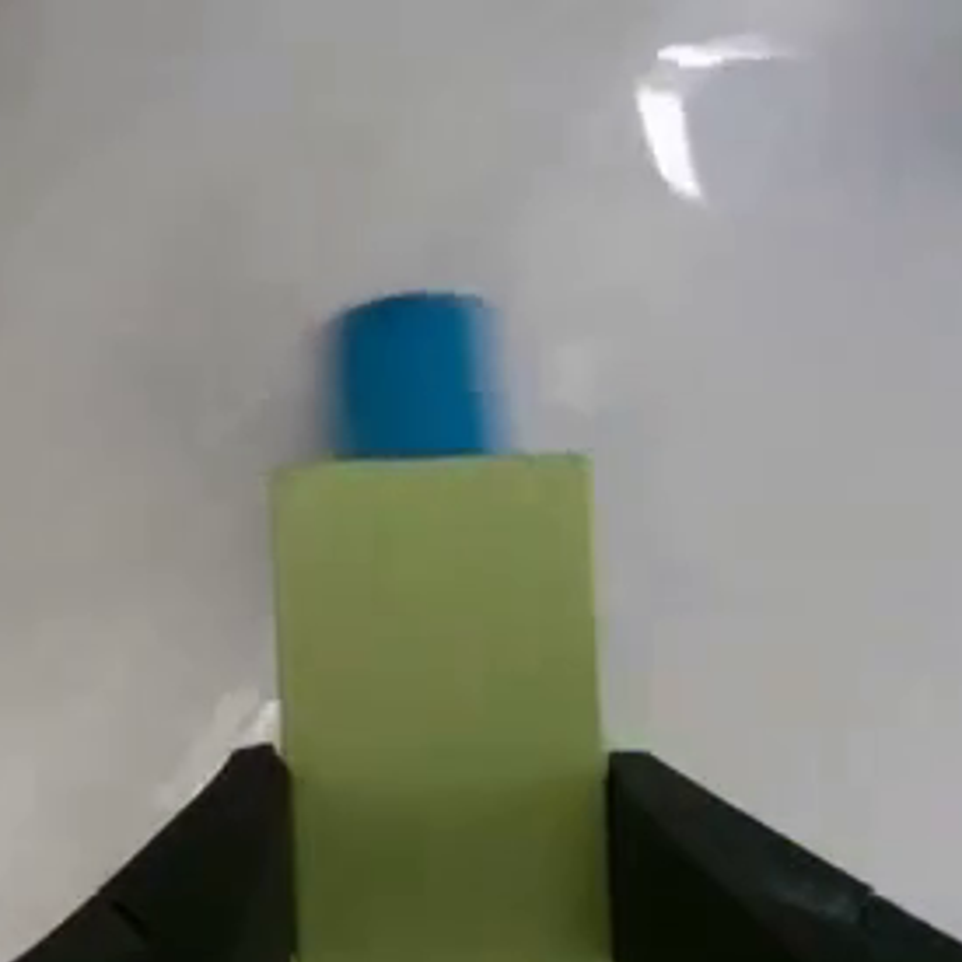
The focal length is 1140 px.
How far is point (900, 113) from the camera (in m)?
0.237
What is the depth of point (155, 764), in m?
0.213
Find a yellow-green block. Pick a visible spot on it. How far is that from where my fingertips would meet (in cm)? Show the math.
Where the fingertips would meet: at (472, 816), depth ≈ 10.9 cm
Yellow-green block: at (442, 788), depth ≈ 10.0 cm
Ahead = object depth − fingertip depth = 10.0 − 10.9 = -0.9 cm
Right of the fingertips ≈ -0.3 cm
Down from the fingertips ≈ -0.4 cm
Straight-line distance = √(ahead² + right² + down²) = √((-0.9)² + (-0.3)² + (-0.4)²) = 1.0 cm
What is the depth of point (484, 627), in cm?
10.0
